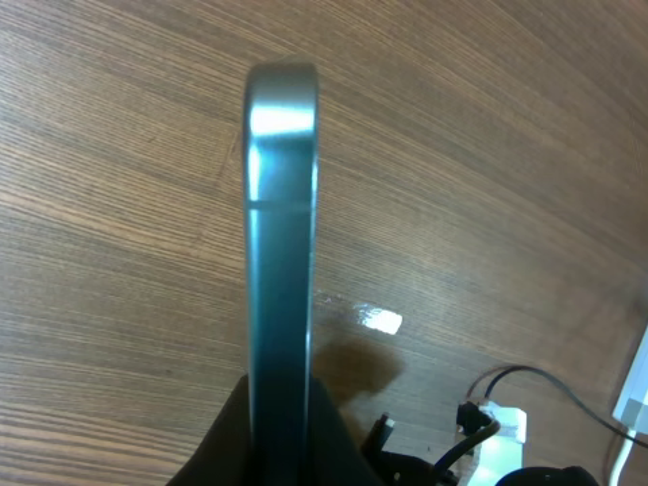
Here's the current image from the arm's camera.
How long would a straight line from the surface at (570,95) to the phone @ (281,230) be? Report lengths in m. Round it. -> 0.48
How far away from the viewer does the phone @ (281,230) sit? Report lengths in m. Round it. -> 0.06
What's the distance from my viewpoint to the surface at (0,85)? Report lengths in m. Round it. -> 0.24
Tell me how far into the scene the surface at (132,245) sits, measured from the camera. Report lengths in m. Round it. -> 0.28
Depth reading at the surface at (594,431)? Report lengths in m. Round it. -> 0.53
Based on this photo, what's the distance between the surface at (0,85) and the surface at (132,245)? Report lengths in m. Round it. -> 0.12
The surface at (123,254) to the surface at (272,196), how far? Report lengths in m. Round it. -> 0.26
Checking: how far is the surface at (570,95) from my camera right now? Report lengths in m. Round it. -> 0.44
